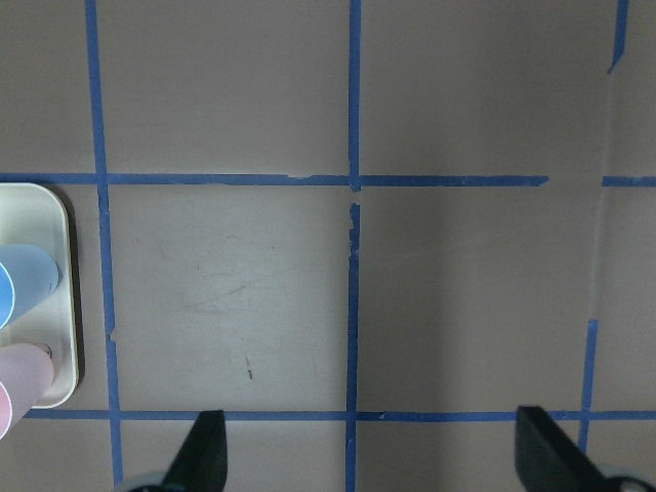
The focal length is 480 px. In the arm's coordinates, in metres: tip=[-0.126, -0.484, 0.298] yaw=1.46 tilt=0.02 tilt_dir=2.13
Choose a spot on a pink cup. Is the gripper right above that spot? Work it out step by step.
Pink cup: pixel (22, 374)
Going straight down, the gripper lands at: (341, 274)
Gap right in the picture ~ -0.289 m
Gap up in the picture ~ -0.074 m
Picture right, in the arm's axes = (cos(yaw), sin(yaw)) = (cos(1.46), sin(1.46)) = (0.111, 0.994)
Picture up, in the arm's axes = (-sin(yaw), cos(yaw)) = (-0.994, 0.111)
Move = gap right * picture right + gap up * picture up = -0.289 * (0.111, 0.994) + (-0.074) * (-0.994, 0.111) = (0.041, -0.295) m
Goal = tip + move = (-0.126, -0.484) + (0.041, -0.295) = (-0.085, -0.779) m
Distance to move = sqrt(0.041**2 + (-0.295)**2) = 0.298 m
Lined up (within 0.02 m)? 0.298 >= 0.02, so no
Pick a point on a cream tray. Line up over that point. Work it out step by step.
Cream tray: pixel (63, 308)
Going straight down, the gripper lands at: (341, 274)
Gap right in the picture ~ -0.274 m
Gap up in the picture ~ -0.024 m
Picture right, in the arm's axes = (cos(yaw), sin(yaw)) = (cos(1.46), sin(1.46)) = (0.111, 0.994)
Picture up, in the arm's axes = (-sin(yaw), cos(yaw)) = (-0.994, 0.111)
Move = gap right * picture right + gap up * picture up = -0.274 * (0.111, 0.994) + (-0.024) * (-0.994, 0.111) = (-0.007, -0.275) m
Goal = tip + move = (-0.126, -0.484) + (-0.007, -0.275) = (-0.133, -0.759) m
Distance to move = sqrt((-0.007)**2 + (-0.275)**2) = 0.275 m
Already lined up (within 0.02 m)? 0.275 >= 0.02, so no
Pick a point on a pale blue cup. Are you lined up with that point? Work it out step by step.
Pale blue cup: pixel (30, 277)
Going straight down, the gripper lands at: (341, 274)
Gap right in the picture ~ -0.270 m
Gap up in the picture ~ 0.014 m
Picture right, in the arm's axes = (cos(yaw), sin(yaw)) = (cos(1.46), sin(1.46)) = (0.111, 0.994)
Picture up, in the arm's axes = (-sin(yaw), cos(yaw)) = (-0.994, 0.111)
Move = gap right * picture right + gap up * picture up = -0.270 * (0.111, 0.994) + 0.014 * (-0.994, 0.111) = (-0.044, -0.267) m
Goal = tip + move = (-0.126, -0.484) + (-0.044, -0.267) = (-0.170, -0.751) m
Distance to move = sqrt((-0.044)**2 + (-0.267)**2) = 0.271 m
Lined up (within 0.02 m)? 0.271 >= 0.02, so no
